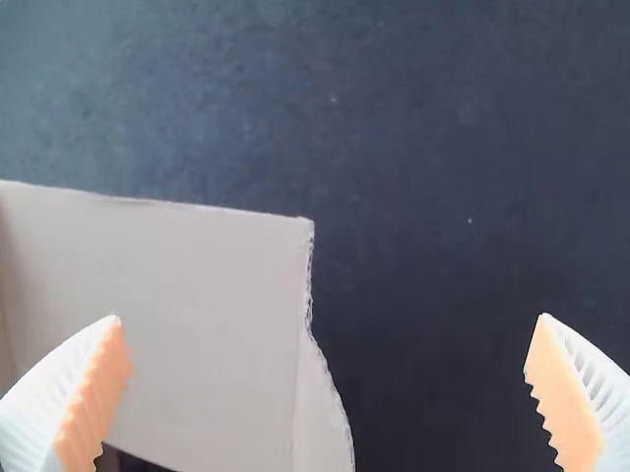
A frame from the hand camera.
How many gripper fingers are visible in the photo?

Two gripper fingers

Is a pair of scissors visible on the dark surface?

No, there is no pair of scissors visible on the dark surface.

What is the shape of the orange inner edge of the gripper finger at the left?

Serrated, like saw teeth

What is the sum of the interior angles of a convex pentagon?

540 degrees

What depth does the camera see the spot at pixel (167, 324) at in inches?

7.9 inches from the camera.

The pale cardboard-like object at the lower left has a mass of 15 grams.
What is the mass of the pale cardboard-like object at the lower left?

The pale cardboard-like object has a mass of 15 grams.

